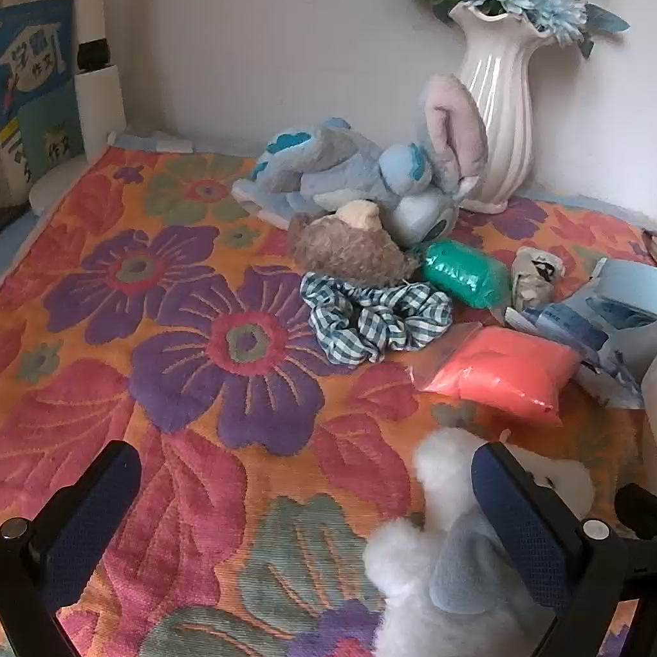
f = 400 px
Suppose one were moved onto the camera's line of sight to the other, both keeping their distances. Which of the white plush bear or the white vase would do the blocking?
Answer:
the white plush bear
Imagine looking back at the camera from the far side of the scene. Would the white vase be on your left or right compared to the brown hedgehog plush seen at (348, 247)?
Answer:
left
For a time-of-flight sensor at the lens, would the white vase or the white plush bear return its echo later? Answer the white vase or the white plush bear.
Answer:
the white vase
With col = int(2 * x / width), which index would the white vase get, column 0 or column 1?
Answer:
column 1
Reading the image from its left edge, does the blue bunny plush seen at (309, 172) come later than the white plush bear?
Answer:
no
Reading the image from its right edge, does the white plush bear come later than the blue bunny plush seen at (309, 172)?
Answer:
no
